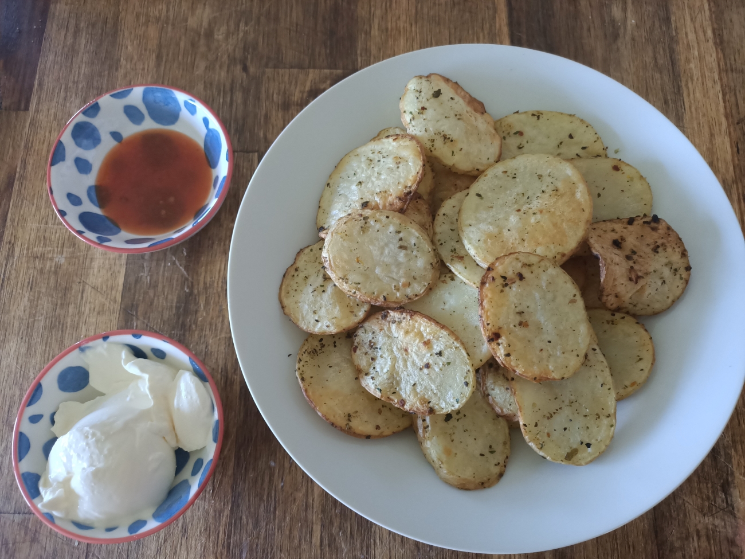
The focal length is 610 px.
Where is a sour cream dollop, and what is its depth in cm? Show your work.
Pixel: (123, 437)
Opposite edges: (62, 516), (175, 370)
Size in the image = sqrt((175 - 62)^2 + (516 - 370)^2) = 185 px
Real size ≈ 9.7 cm
Depth = focal length * real size / size in the image = 610 * 9.7 / 185 = 32.0 cm
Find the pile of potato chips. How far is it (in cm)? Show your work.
Pixel: (482, 285)
Opposite edges: (300, 384), (649, 193)
Size in the image = sqrt((649 - 300)^2 + (384 - 193)^2) = 398 px
Real size ≈ 19.3 cm
Depth = focal length * real size / size in the image = 610 * 19.3 / 398 = 29.6 cm
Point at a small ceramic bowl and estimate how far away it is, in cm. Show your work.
Pixel: (79, 390)
Opposite edges: (22, 403), (212, 472)
Size in the image = sqrt((212 - 22)^2 + (472 - 403)^2) = 202 px
Real size ≈ 10.9 cm
Depth = focal length * real size / size in the image = 610 * 10.9 / 202 = 32.9 cm
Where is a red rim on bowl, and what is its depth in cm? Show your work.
Pixel: (29, 395)
Opposite edges: (44, 521), (190, 351)
Size in the image = sqrt((190 - 44)^2 + (521 - 351)^2) = 224 px
Real size ≈ 11.4 cm
Depth = focal length * real size / size in the image = 610 * 11.4 / 224 = 31.0 cm
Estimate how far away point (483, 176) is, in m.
0.308
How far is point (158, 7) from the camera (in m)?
0.423
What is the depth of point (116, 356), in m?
0.340
